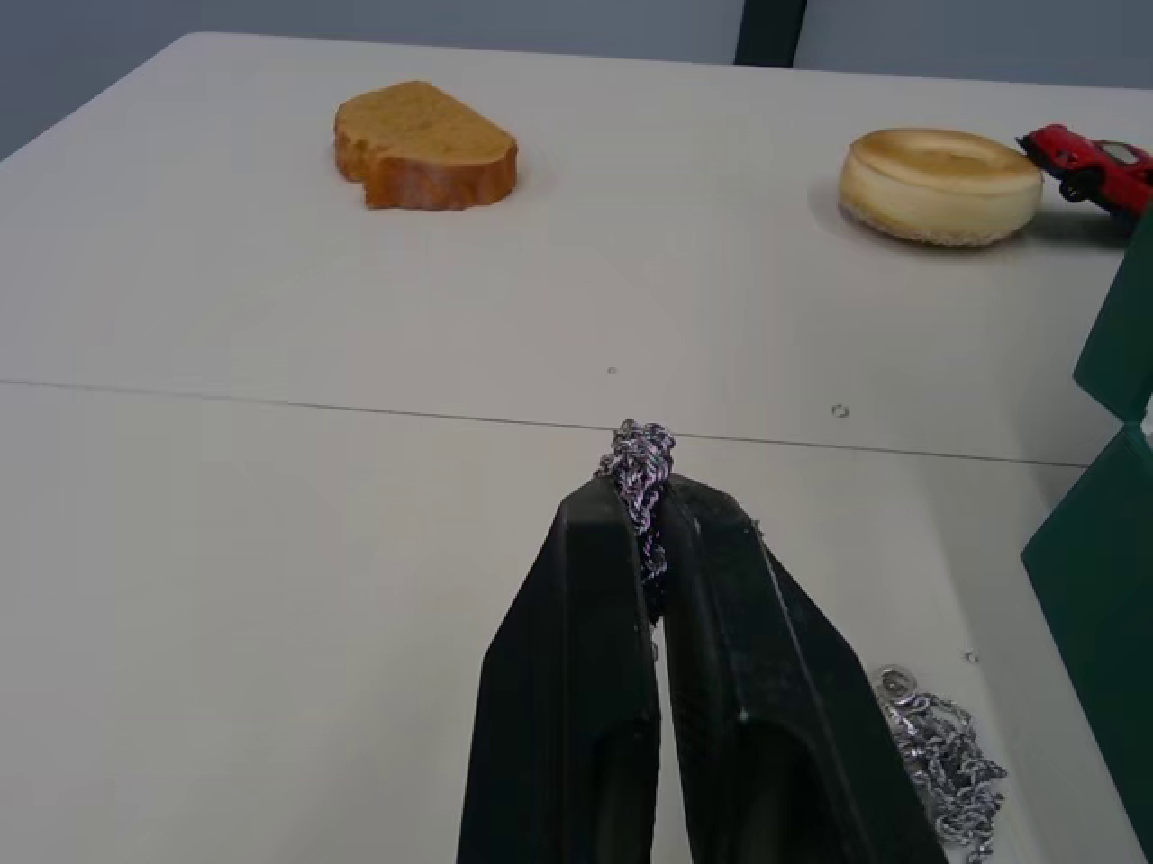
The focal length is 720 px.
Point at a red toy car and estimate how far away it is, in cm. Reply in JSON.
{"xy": [1087, 164], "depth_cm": 32.5}
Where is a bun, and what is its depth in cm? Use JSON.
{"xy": [939, 182], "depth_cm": 32.4}
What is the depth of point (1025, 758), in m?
0.175
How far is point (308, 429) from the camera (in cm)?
25.0
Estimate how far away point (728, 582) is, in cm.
7.0
